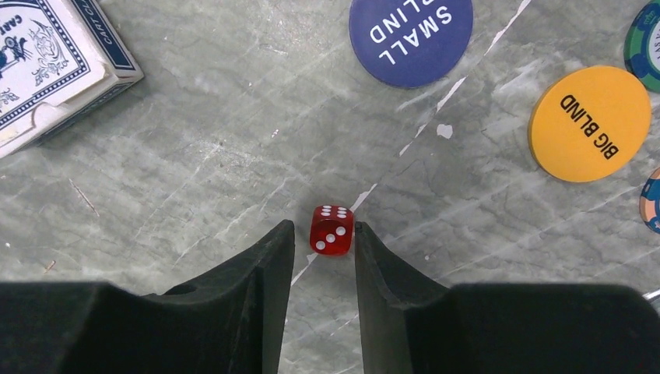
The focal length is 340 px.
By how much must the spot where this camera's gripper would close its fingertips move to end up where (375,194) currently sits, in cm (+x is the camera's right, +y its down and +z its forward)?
(2.4, -1.5, 0.5)

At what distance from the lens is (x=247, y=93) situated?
0.469 ft

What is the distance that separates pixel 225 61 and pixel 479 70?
0.105 meters

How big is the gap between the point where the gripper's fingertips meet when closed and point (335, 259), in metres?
0.023

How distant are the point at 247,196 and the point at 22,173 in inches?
4.19

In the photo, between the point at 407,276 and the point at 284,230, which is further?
the point at 284,230

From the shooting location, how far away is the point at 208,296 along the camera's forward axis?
0.218 feet

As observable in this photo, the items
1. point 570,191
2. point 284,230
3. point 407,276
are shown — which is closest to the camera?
point 407,276

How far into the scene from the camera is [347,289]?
16.8 centimetres

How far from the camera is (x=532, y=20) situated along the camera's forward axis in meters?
0.132

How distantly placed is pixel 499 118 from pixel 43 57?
0.179 metres

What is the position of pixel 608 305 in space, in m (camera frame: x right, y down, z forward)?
(0.026, 0.012, 0.032)

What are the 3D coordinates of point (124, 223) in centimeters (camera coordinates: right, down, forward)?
(-10.2, 1.8, 16.2)

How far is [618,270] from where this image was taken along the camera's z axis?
0.161 m

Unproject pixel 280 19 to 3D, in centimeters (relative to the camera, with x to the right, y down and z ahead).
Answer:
(-2.2, -6.6, 13.5)

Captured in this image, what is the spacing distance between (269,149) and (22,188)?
121 millimetres

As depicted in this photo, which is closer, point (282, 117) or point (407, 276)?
point (407, 276)

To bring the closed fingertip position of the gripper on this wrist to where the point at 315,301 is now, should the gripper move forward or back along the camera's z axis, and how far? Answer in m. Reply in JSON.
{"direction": "forward", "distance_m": 0.022}

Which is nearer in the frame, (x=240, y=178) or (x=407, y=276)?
(x=407, y=276)

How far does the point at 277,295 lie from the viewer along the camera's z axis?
0.337 feet

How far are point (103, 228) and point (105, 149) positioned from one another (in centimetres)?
4.0

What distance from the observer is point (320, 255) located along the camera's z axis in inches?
6.44

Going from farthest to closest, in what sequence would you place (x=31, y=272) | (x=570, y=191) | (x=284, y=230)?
1. (x=31, y=272)
2. (x=570, y=191)
3. (x=284, y=230)

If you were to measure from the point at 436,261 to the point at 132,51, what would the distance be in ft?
0.537

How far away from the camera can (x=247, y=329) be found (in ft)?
0.228

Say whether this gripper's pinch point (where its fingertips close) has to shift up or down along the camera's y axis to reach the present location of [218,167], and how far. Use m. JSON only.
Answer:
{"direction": "up", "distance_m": 0.027}

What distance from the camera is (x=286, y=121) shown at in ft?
0.479
